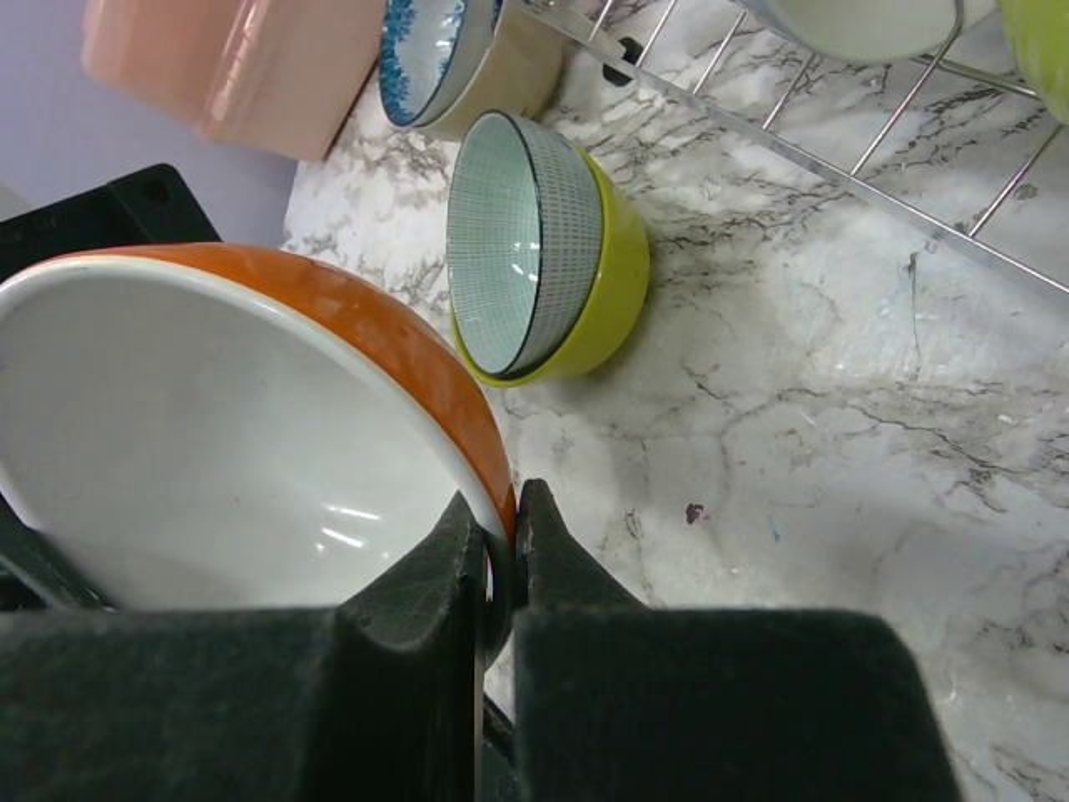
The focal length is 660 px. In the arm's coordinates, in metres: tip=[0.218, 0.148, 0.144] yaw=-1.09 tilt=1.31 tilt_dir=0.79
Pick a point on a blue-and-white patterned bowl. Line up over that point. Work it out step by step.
Blue-and-white patterned bowl: at (436, 40)
Where the gripper would land: (807, 529)
Offset right in the picture ≈ -0.165 m
Offset up in the picture ≈ 0.311 m
Picture right, in the arm's axes = (cos(yaw), sin(yaw)) = (cos(-1.09), sin(-1.09)) = (0.462, -0.887)
Picture up, in the arm's axes = (-sin(yaw), cos(yaw)) = (0.887, 0.462)
Move = offset right · picture right + offset up · picture up = -0.165 · (0.462, -0.887) + 0.311 · (0.887, 0.462) = (0.200, 0.290) m
Target = tip + move = (0.218, 0.148) + (0.200, 0.290) = (0.418, 0.438) m
Length of the move = √(0.200² + 0.290²) = 0.352 m
Lined up already (within 0.02 m)? 0.352 ≥ 0.02, so no
